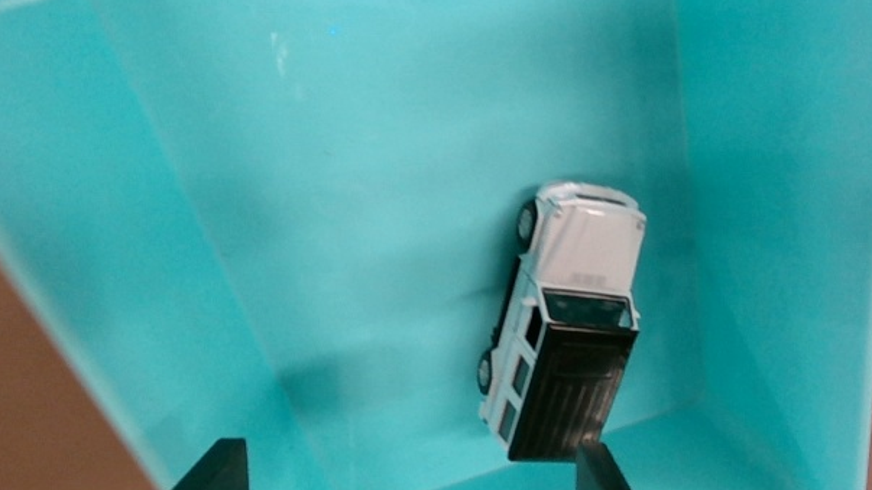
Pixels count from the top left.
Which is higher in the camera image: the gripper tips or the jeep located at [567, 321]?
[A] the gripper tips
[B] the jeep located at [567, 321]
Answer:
[B]
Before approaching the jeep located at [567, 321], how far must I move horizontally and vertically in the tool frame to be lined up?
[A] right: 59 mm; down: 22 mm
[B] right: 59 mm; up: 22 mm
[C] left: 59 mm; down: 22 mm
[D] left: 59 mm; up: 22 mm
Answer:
[B]
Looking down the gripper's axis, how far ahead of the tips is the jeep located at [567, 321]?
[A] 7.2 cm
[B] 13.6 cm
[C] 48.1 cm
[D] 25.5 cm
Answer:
[A]
